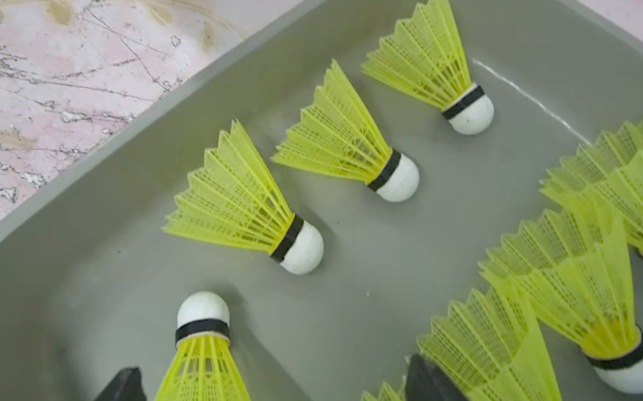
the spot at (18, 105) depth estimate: 10.1 in
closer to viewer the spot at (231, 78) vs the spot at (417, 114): the spot at (231, 78)
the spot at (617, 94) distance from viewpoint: 9.9 in
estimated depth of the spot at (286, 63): 9.5 in
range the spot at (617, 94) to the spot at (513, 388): 6.7 in
